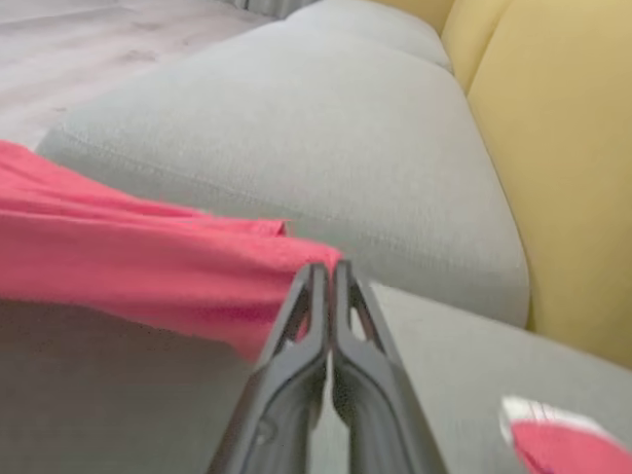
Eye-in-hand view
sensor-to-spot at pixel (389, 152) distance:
24 in
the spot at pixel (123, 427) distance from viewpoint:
8 in
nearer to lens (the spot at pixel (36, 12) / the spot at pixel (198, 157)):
The spot at pixel (198, 157)
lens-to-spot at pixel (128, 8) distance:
96 in
